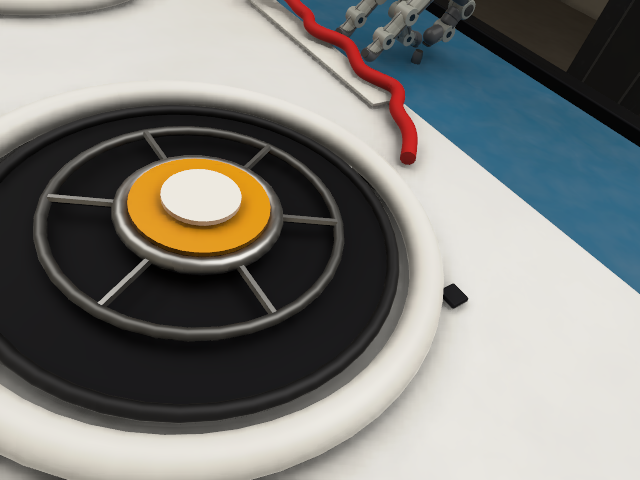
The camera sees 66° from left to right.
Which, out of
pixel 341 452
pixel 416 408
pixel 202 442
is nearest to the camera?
pixel 202 442

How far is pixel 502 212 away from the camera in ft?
1.557

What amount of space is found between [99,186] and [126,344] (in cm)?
14.4

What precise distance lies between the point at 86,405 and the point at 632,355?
38.3 centimetres

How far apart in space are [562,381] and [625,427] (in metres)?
0.046

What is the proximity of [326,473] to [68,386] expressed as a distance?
146 millimetres

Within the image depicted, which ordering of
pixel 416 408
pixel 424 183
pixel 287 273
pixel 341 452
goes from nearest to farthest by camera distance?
1. pixel 341 452
2. pixel 416 408
3. pixel 287 273
4. pixel 424 183

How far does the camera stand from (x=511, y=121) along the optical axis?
68.0 cm

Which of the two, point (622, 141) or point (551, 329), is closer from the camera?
point (551, 329)

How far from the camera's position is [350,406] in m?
0.274

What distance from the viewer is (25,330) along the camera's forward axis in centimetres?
28.3

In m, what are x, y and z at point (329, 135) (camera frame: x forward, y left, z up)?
(0.471, -0.009, 0.100)

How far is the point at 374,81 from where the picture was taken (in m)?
0.581

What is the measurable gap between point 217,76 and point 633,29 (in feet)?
3.705

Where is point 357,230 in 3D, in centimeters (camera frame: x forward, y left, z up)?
(40.0, -3.1, 0.8)

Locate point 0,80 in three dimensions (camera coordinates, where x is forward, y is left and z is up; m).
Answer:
(0.457, 0.297, 0.148)

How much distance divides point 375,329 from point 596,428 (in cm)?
16.1

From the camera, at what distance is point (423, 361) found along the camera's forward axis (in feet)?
1.100

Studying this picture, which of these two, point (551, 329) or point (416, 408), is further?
point (551, 329)

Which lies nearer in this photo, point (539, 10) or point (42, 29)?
point (42, 29)

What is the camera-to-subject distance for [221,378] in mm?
287

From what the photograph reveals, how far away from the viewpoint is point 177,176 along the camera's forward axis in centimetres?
35.8

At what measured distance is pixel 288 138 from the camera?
1.547ft
